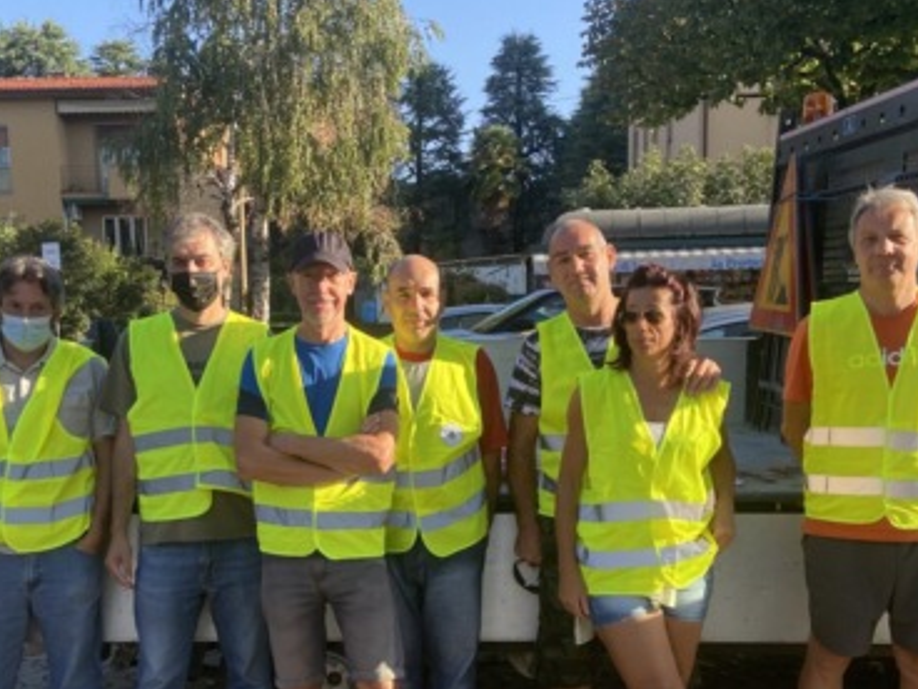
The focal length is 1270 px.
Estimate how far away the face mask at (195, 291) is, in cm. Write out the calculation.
Opposite edges: (170, 288), (220, 288)
Actual size ≈ 13.4 cm
Size in pixels = 220 - 170 = 50 px
Distance = focal length * actual size / size in pixels = 1270 * 13.4 / 50 = 340.4 cm
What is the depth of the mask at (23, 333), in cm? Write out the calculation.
Opposite edges: (0, 333), (53, 333)
Actual size ≈ 14.9 cm
Size in pixels = 53 - 0 = 53 px
Distance = focal length * actual size / size in pixels = 1270 * 14.9 / 53 = 357.0 cm
